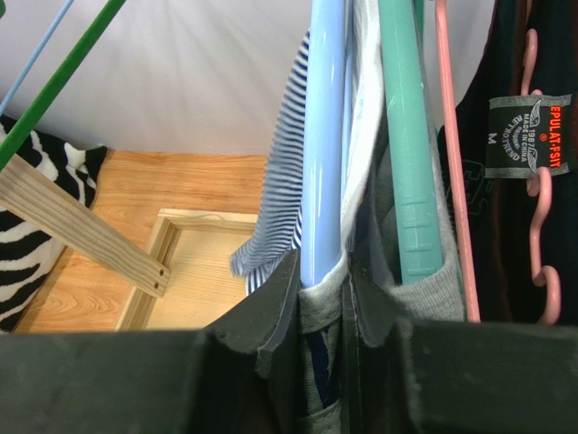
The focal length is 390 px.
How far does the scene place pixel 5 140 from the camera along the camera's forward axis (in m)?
0.330

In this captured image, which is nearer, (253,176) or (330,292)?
(330,292)

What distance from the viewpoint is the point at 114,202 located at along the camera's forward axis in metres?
0.788

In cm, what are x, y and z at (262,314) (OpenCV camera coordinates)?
(-0.6, 2.2, 8.6)

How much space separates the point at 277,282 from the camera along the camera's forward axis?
109 millimetres

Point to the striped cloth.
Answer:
(283,181)

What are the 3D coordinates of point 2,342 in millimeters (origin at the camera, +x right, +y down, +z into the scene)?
(-25, 11, 36)

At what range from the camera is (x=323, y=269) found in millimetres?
117

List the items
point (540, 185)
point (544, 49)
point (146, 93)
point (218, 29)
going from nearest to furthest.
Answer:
point (540, 185) → point (544, 49) → point (218, 29) → point (146, 93)

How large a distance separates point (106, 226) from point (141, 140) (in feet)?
1.070

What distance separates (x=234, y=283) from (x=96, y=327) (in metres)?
0.242

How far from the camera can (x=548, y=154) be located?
17.3 centimetres

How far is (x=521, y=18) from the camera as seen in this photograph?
8.12 inches

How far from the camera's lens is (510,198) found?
0.191 metres

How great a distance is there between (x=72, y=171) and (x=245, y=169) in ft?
1.101

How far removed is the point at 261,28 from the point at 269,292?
0.481 m

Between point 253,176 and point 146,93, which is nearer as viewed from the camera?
point 146,93

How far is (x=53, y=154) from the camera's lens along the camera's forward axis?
77.1 cm

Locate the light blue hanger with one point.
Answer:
(324, 135)

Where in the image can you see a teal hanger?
(409, 135)
